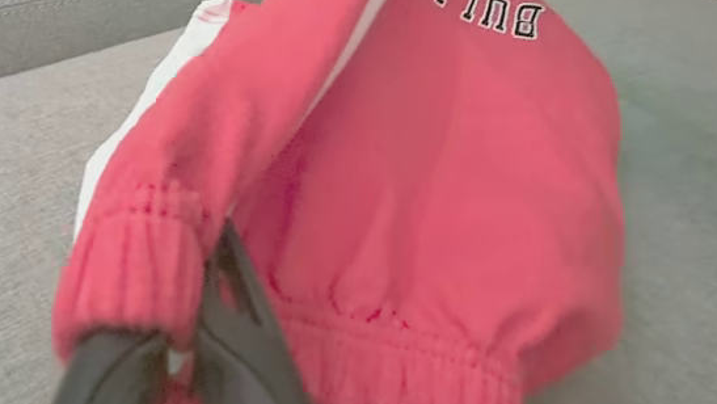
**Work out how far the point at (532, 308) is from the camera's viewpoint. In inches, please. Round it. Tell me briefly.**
Looks like 7 inches.

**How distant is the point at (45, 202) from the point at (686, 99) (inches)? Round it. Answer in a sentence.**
I get 13 inches.

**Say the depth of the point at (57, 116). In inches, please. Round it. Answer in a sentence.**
The camera is 9 inches from the point at (57, 116).

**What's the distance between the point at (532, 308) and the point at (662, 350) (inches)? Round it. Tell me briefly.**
3 inches

